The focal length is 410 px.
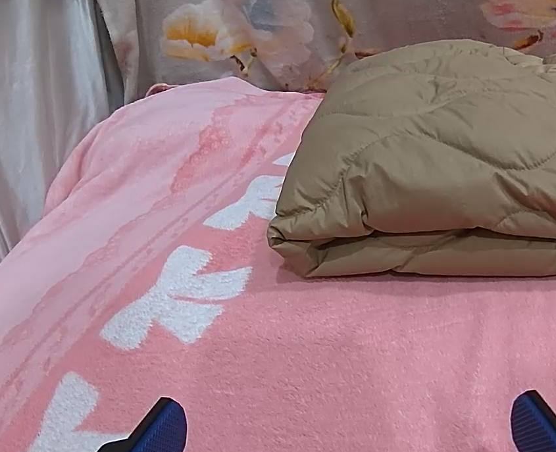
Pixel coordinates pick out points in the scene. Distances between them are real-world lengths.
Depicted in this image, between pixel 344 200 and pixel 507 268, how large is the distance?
4.06 inches

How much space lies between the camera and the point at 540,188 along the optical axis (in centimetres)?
17.8

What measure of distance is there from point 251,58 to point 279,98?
109 millimetres

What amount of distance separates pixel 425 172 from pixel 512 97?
3.94 inches

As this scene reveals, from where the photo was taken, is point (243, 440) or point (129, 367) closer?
point (243, 440)

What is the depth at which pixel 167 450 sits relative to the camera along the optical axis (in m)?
0.096

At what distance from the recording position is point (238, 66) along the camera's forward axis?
2.347 feet

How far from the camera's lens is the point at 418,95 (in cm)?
27.6

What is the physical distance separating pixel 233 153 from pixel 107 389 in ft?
1.223

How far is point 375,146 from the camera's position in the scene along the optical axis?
0.229 metres

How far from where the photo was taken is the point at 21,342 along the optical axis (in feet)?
0.915

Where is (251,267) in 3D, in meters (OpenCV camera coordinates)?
(-0.019, 0.030, 0.295)

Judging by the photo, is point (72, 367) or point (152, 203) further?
point (152, 203)

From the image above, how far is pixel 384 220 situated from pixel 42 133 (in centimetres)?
58.1

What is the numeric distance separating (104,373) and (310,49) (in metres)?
0.599

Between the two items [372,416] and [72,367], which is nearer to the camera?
[372,416]

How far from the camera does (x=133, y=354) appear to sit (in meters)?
0.236

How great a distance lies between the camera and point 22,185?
20.87 inches

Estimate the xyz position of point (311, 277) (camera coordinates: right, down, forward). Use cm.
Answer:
(2.2, 3.3, 26.3)

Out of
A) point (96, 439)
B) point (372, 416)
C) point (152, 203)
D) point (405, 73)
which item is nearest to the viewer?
point (372, 416)

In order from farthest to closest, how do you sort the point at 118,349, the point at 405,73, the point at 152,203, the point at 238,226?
the point at 152,203, the point at 238,226, the point at 405,73, the point at 118,349

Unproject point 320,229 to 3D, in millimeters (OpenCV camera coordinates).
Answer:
(24, 2, 235)

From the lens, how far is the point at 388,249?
232 mm
